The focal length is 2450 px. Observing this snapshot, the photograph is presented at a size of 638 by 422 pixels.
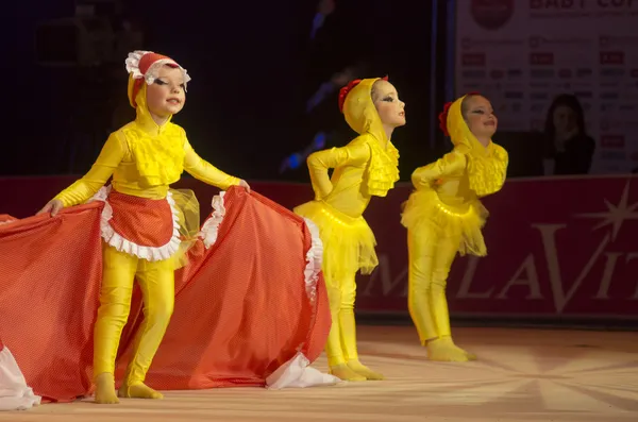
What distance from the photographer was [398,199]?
18788mm

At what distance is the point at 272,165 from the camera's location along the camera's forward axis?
21.3 meters

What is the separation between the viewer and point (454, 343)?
16.0 meters

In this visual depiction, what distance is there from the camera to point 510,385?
12.2 m

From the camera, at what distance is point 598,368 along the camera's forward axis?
13.8m

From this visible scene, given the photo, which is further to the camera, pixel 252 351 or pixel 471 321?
pixel 471 321

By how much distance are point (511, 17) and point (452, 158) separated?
5.79 meters

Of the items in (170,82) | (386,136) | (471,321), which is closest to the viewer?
(170,82)

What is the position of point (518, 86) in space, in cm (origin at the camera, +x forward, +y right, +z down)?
(2021, 165, -103)

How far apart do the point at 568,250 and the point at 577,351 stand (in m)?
2.67

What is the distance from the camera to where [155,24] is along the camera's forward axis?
21281 millimetres

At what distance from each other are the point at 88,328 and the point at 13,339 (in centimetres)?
50

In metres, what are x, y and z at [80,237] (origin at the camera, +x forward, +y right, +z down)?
(11.04, -1.08, 0.12)

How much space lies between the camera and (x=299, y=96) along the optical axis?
2124 centimetres

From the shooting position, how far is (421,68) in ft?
66.7

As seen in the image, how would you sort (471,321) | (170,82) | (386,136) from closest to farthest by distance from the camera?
(170,82), (386,136), (471,321)

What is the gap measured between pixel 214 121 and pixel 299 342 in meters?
9.06

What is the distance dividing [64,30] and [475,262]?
15.4ft

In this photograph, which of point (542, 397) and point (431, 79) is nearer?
point (542, 397)

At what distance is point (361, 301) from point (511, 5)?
2.94 meters

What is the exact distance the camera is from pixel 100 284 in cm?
1108

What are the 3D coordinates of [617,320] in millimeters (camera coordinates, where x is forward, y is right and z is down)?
(17908, 2183, 801)
